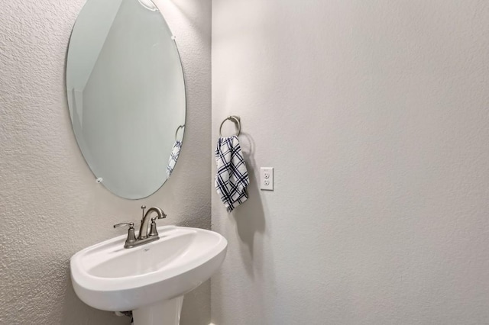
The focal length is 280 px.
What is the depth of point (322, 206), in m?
1.244
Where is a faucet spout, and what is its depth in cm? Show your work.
Location: (147, 220)
Edges: (137, 239), (157, 207)
Span in pixels = sqrt((157 - 137)^2 + (239 - 207)^2) = 38 px
Real span: about 15.8 cm
Distance from the camera = focal length * real span / span in pixels = 280 * 15.8 / 38 = 116.4 cm
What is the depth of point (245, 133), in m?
1.464
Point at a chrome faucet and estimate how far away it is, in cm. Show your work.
Location: (143, 228)
Edges: (124, 247), (162, 210)
Span in pixels = sqrt((162 - 124)^2 + (247 - 210)^2) = 53 px
Real span: about 22.2 cm
Distance from the camera = focal length * real span / span in pixels = 280 * 22.2 / 53 = 117.3 cm
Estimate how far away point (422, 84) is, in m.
1.061
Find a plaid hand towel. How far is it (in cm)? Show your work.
Location: (231, 172)
Edges: (228, 137), (234, 208)
Span in pixels = sqrt((234 - 228)^2 + (208 - 137)^2) = 71 px
Real span: about 35.1 cm
Distance from the camera = focal length * real span / span in pixels = 280 * 35.1 / 71 = 138.4 cm
